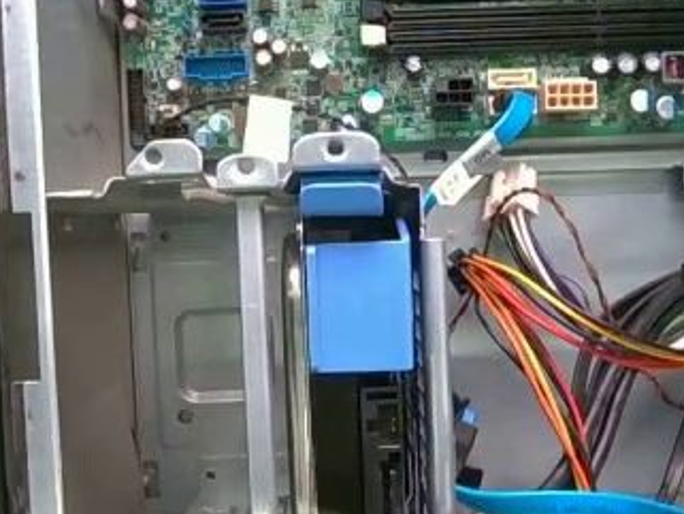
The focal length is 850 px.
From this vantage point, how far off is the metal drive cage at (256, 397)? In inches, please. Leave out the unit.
7.0

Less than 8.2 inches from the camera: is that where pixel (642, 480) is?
No

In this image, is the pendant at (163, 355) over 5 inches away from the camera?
Not in frame

